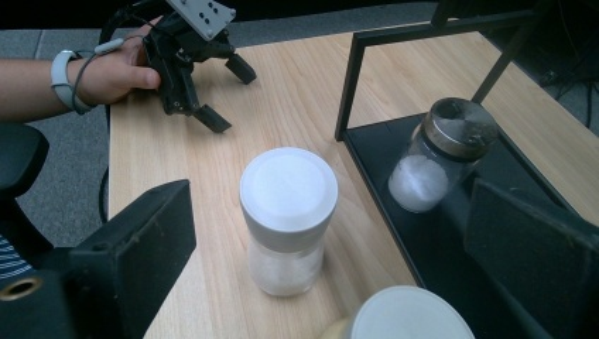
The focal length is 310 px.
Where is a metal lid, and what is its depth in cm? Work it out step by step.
Position in the image: (458, 125)
Endpoints: (431, 107), (488, 147)
Size in pixels = sqrt((488 - 431)^2 + (147 - 107)^2) = 70 px
Physical size: about 5.1 cm
Distance = focal length * physical size / size in pixels = 310 * 5.1 / 70 = 22.6 cm
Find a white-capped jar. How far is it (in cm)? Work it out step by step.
Position in the image: (287, 187)
Endpoints: (246, 221), (328, 221)
Size in pixels = 328 - 246 = 82 px
Physical size: about 4.5 cm
Distance = focal length * physical size / size in pixels = 310 * 4.5 / 82 = 17.0 cm
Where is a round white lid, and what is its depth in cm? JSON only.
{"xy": [404, 312], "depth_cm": 13.6}
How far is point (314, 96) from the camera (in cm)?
41.2
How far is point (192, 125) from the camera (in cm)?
37.2
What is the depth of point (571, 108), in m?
1.364
